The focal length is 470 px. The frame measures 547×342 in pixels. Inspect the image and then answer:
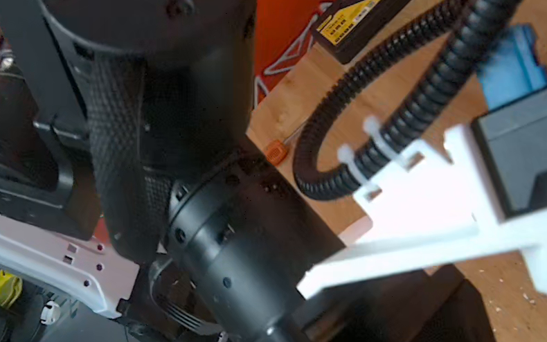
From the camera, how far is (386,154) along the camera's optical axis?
0.433ft

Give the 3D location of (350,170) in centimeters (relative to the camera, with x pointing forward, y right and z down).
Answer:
(14.6, 2.2, 0.1)

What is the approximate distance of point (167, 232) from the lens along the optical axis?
0.17 m

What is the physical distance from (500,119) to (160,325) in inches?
14.93

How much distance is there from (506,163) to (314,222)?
0.227ft

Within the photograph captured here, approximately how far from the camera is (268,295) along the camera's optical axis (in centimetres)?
14.7

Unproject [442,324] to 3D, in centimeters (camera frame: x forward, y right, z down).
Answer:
(13.3, 4.6, 4.1)

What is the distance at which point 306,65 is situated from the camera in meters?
0.71

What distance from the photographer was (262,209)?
0.526 feet

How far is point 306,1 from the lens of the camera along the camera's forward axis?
2.457 feet

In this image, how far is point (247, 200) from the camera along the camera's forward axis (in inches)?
6.34

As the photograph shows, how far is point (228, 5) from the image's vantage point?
0.13 metres

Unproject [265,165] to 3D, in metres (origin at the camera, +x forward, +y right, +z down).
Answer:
(0.177, -0.004, -0.001)

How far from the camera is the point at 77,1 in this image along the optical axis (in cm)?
12.3

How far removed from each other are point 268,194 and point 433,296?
0.202 feet

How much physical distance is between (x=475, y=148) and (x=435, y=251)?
24 millimetres

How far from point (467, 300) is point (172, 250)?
10.0cm

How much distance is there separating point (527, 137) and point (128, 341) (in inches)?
24.70
